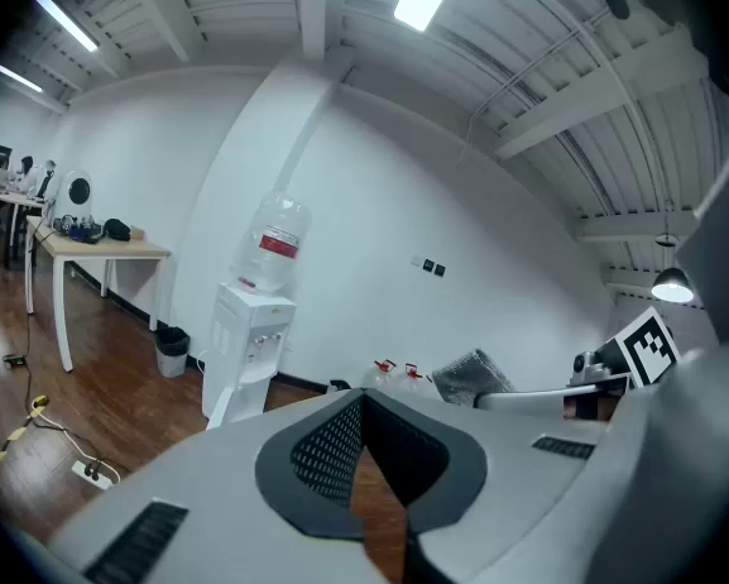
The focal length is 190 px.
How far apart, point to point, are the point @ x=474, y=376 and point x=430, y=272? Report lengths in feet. 4.8 feet
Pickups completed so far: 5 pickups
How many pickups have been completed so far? 5 pickups
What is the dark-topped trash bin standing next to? It stands on the floor between the wooden-topped table and the water cooler.
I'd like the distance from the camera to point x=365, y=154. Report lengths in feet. 4.4 feet
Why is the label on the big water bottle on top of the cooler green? The label on that bottle is actually red, not green.
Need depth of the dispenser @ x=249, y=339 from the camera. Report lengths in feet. 2.4 feet
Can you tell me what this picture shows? It's a wide-angle view of a white-walled room with a wooden floor, showing a water cooler, a table with equipment on it, a trash bin, and parts of a gripper in the foreground.
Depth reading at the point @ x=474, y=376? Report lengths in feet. 0.5 feet
